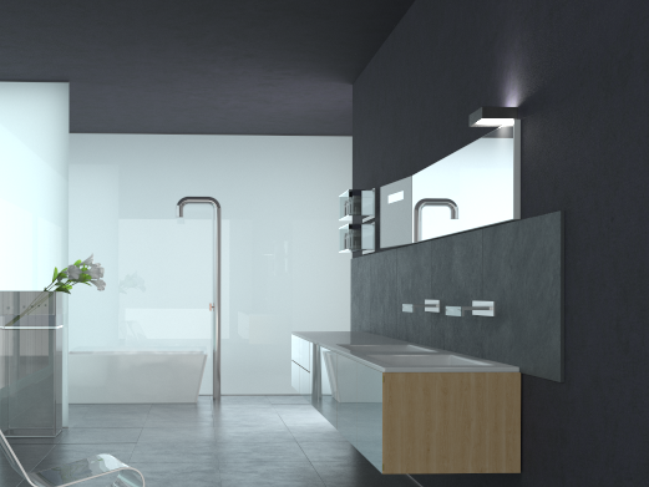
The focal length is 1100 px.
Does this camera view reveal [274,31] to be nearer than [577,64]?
No

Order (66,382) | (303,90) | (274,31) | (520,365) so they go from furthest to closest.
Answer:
(303,90) → (66,382) → (274,31) → (520,365)

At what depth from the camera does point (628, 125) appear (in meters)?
4.50

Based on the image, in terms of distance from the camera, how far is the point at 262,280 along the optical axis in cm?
1600

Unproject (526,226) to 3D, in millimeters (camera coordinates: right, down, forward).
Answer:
(1037, -87, 5770)

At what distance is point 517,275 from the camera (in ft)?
19.4

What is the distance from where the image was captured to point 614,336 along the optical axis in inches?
181

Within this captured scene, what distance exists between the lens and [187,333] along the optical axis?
15.8 metres

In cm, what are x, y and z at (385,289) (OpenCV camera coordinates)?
(55, 42, 998)

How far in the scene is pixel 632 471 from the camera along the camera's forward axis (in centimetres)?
439

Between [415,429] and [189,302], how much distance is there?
408 inches

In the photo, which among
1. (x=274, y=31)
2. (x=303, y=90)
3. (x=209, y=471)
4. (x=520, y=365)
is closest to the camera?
(x=520, y=365)

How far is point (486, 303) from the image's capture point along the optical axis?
6.49 m

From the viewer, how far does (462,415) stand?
5.80 meters

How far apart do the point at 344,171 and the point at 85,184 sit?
375 centimetres

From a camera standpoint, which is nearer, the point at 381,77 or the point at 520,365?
the point at 520,365

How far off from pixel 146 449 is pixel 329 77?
14.5ft

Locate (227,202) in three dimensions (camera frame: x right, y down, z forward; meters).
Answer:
(-1.41, -0.59, 15.99)

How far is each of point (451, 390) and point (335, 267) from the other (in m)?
10.3

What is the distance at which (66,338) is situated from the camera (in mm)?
11878

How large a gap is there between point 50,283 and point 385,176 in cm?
407

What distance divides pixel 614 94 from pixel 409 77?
4528mm

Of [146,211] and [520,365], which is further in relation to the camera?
[146,211]
